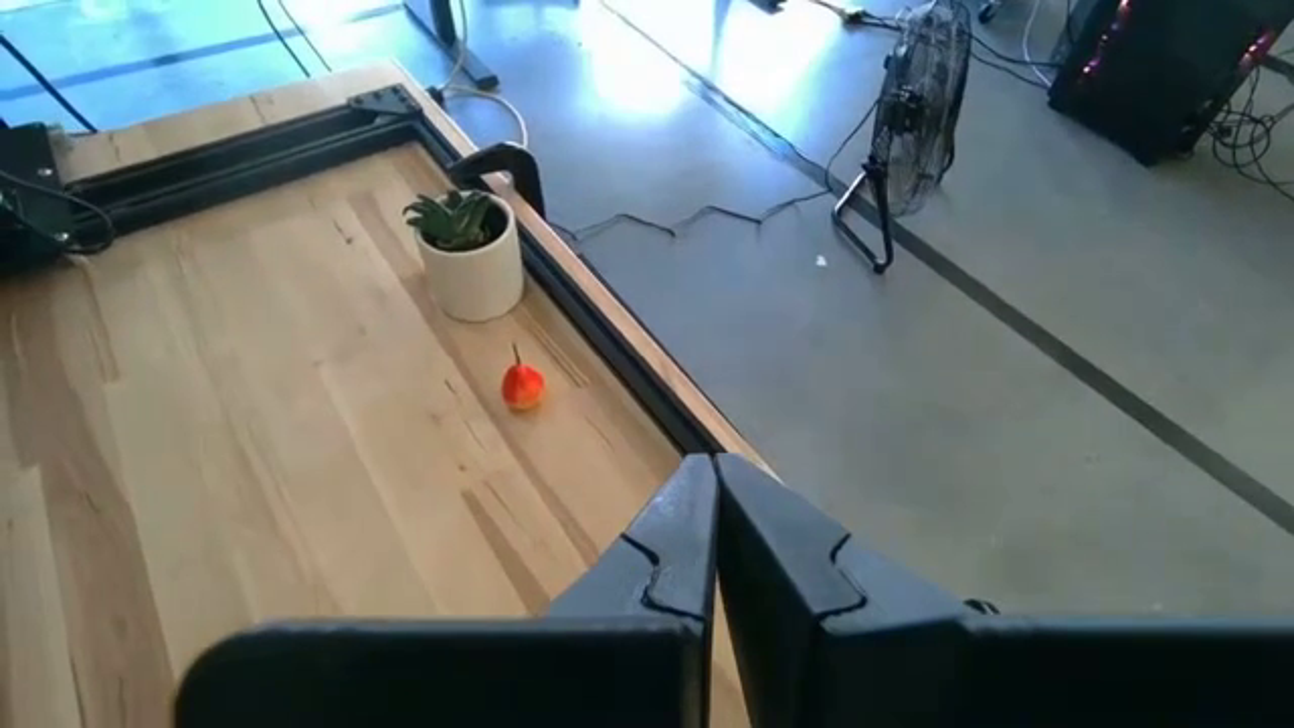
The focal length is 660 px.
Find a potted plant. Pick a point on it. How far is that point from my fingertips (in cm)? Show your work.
Where the fingertips would meet: pixel (722, 477), depth ≈ 10.9 cm
Potted plant: pixel (466, 223), depth ≈ 49.1 cm
Ahead = object depth - fingertip depth = 49.1 - 10.9 = 38.2 cm
Right of the fingertips ≈ -15.6 cm
Down from the fingertips ≈ -12.6 cm
Total distance = sqrt(ahead^2 + right^2 + down^2) = sqrt(38.2^2 + (-15.6)^2 + (-12.6)^2) = 43.1 cm
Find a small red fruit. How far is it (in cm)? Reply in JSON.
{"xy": [522, 381], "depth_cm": 46.6}
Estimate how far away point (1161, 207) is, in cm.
210.8
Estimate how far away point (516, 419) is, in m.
0.474
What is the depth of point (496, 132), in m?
2.233
